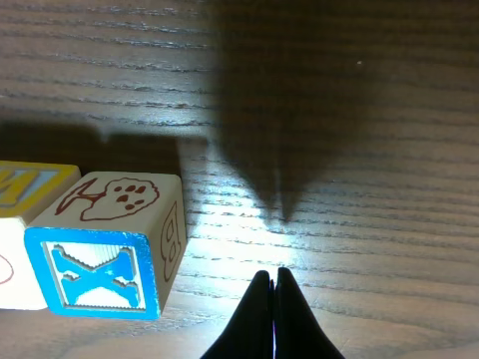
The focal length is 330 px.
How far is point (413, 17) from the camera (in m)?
0.080
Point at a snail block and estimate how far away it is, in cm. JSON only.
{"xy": [105, 239], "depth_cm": 7.6}
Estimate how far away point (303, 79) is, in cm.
8.7
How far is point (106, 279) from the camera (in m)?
0.081
